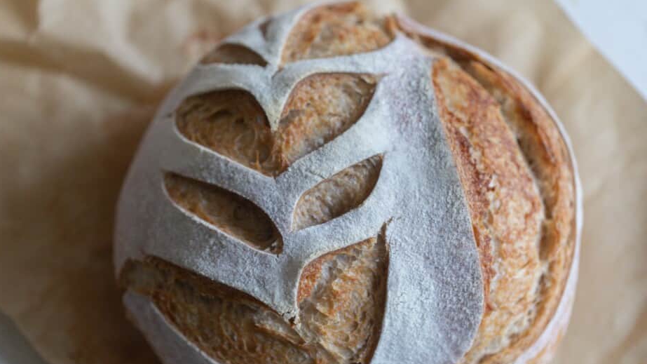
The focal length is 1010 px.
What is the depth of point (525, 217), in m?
0.46
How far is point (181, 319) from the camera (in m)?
0.47
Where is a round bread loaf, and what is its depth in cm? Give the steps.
Position in the image: (348, 225)
Opposite edges: (118, 232), (577, 218)
Apparent size = √((577 - 118)² + (232 - 218)²) = 459 px
True size ≈ 21.0 cm
Distance from the camera = focal length × true size / apparent size = 1010 × 21.0 / 459 = 46.2 cm
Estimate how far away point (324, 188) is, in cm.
44.9
